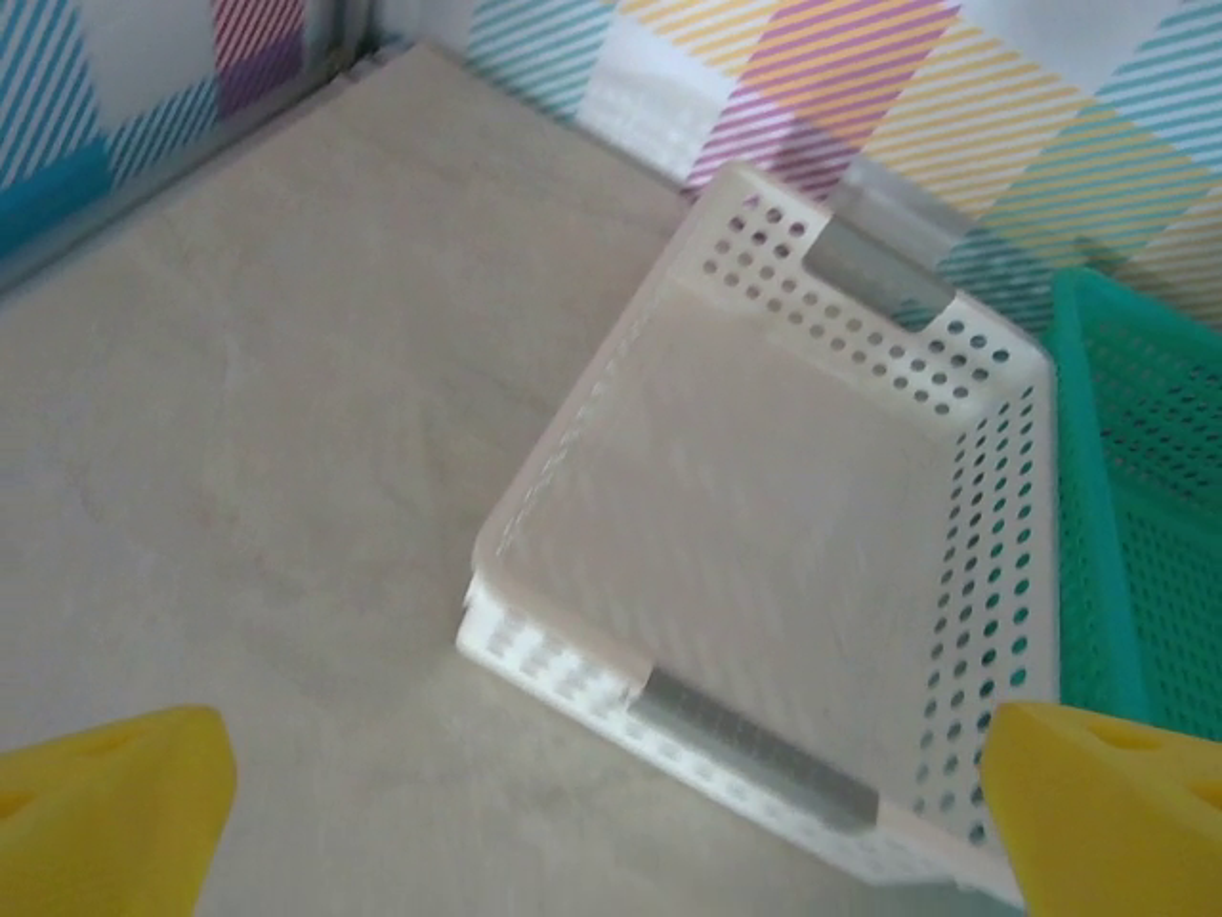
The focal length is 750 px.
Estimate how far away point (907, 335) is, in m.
0.42
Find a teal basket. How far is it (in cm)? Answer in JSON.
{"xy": [1138, 367], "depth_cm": 44.5}
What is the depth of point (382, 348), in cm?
35.3
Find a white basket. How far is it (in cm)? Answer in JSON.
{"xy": [766, 554], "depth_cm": 36.1}
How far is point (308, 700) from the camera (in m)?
0.26
